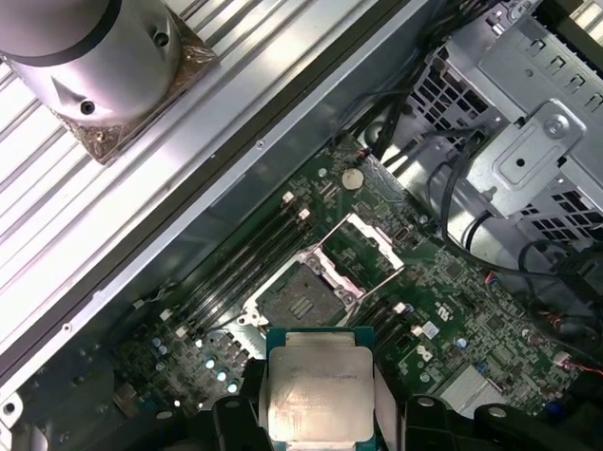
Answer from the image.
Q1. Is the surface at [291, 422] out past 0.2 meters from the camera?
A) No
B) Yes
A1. A

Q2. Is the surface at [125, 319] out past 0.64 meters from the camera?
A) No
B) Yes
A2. A

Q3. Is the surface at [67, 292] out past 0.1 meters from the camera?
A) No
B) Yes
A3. B

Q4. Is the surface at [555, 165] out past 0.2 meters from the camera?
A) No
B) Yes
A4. B

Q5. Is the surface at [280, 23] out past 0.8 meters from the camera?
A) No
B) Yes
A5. A

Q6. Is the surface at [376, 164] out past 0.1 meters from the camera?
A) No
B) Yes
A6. B

